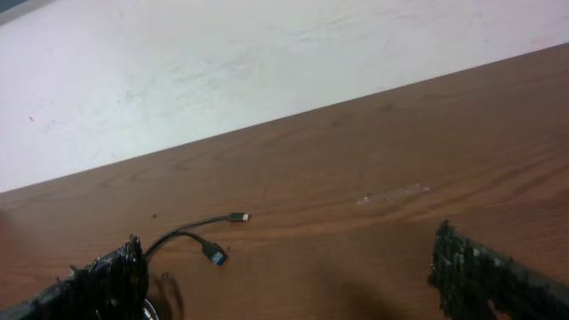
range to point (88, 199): 598mm
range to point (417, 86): 547mm
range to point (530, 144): 331mm
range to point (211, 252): 344mm
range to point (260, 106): 616mm
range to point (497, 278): 67mm
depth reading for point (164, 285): 332mm
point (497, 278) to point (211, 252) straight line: 320mm
